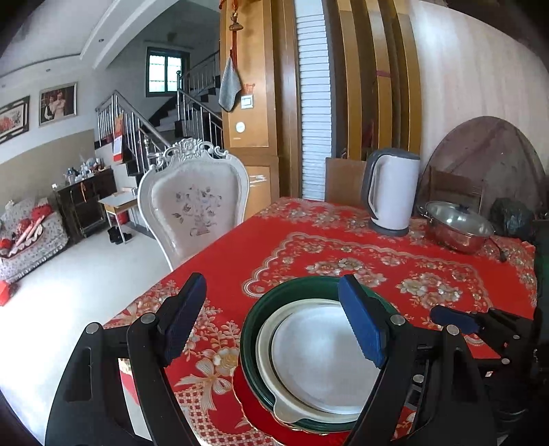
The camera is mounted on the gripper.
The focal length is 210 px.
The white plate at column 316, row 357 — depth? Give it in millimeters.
Roughly 155 mm.
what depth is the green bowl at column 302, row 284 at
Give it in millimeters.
Roughly 228 mm.
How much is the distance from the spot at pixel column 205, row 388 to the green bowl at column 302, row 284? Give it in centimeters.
Roughly 19.3 cm.
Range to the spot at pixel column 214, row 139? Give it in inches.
Roughly 120.6 in.
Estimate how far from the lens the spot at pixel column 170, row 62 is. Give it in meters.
Roughly 3.402 m.
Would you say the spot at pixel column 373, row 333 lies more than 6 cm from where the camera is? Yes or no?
Yes.
